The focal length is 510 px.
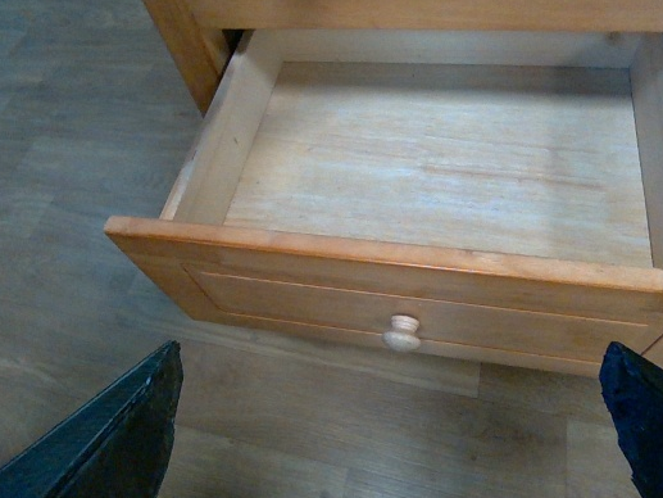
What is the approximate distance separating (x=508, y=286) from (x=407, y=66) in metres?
0.287

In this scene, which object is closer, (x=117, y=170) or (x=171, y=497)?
(x=171, y=497)

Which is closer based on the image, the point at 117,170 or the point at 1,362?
the point at 1,362

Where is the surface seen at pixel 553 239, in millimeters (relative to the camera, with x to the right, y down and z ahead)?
(163, -7, 372)

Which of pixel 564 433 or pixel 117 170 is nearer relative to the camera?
pixel 564 433

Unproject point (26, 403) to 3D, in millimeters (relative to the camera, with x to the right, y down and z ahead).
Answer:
(-427, 216, 718)

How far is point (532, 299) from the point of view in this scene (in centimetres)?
27.0

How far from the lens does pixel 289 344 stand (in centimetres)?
69.4

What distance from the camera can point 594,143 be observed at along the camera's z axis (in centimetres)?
40.5

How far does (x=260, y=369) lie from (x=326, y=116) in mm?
367

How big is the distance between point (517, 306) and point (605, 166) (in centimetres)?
18.7

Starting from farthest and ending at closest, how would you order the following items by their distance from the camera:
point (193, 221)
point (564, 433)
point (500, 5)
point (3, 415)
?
point (3, 415), point (564, 433), point (193, 221), point (500, 5)

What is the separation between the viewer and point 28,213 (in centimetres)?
89.9

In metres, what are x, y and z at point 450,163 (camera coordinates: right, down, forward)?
(0.098, -0.071, 0.419)

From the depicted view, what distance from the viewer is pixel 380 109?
457mm

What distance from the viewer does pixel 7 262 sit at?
2.792 ft

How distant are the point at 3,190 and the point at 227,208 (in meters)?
0.730

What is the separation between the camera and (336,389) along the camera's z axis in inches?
25.65

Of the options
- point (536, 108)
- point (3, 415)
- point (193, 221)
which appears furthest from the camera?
point (3, 415)

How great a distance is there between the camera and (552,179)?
397mm

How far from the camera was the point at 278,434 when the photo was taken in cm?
63.7

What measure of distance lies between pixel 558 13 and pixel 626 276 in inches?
7.48

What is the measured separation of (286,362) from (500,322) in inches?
16.69
